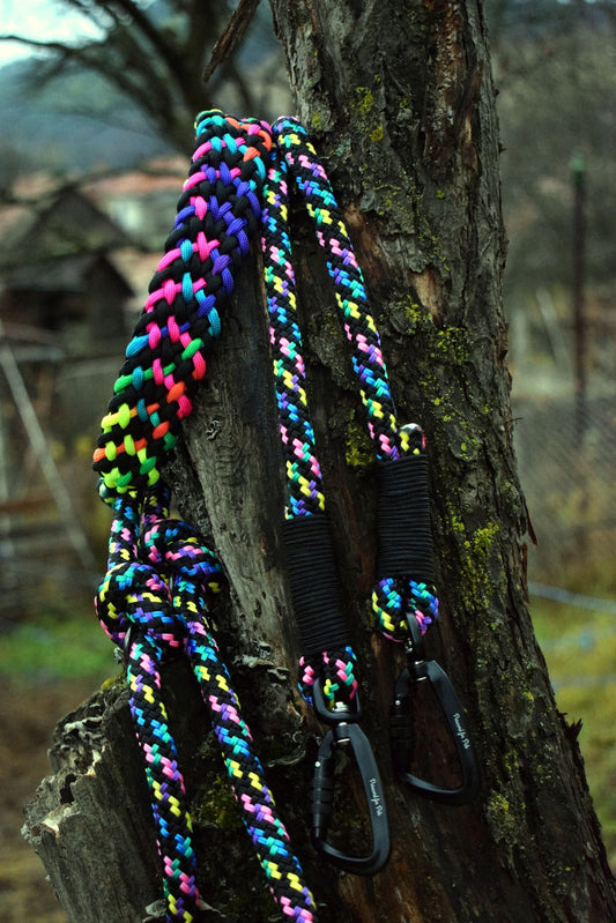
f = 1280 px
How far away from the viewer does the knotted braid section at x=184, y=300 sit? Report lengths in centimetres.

It's 62.8 centimetres away.

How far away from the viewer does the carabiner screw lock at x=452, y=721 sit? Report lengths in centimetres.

It's 60.8 centimetres away.

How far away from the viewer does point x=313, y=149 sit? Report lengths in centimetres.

It's 65.6 centimetres away.

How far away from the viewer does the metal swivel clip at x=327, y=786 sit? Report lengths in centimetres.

It's 60.6 centimetres away.

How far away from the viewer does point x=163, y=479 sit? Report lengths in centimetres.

It's 68.5 centimetres away.

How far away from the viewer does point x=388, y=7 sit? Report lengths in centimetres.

It's 64.4 centimetres away.

